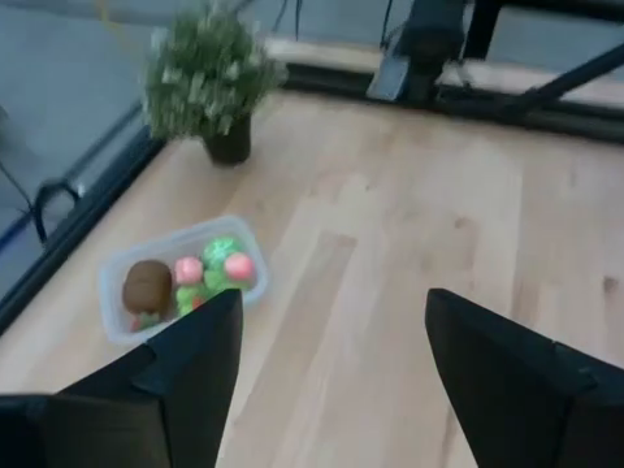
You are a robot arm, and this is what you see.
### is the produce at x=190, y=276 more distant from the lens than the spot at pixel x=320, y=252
nope

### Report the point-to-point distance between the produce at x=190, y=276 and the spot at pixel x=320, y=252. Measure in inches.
6.4

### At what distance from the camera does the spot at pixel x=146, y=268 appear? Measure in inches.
18.0

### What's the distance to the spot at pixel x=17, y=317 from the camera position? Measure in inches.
18.8

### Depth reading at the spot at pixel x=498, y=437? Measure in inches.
3.0

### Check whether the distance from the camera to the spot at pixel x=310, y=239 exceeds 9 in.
yep

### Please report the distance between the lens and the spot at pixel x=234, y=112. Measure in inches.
19.6

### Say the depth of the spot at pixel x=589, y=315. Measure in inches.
18.1

